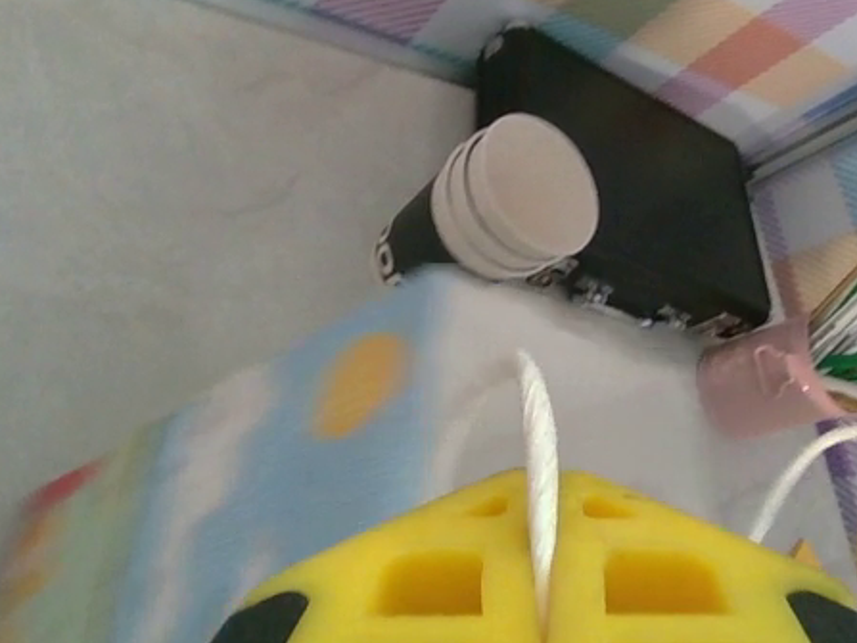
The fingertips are 34 centimeters off the table.
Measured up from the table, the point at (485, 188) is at 14 centimeters.
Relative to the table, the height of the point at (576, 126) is 7 centimeters.
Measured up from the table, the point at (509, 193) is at 14 centimeters.
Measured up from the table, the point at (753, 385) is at 6 centimeters.
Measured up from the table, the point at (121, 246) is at 0 centimeters.
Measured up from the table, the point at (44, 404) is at 0 centimeters.
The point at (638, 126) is 7 centimeters above the table.
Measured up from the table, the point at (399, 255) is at 4 centimeters.
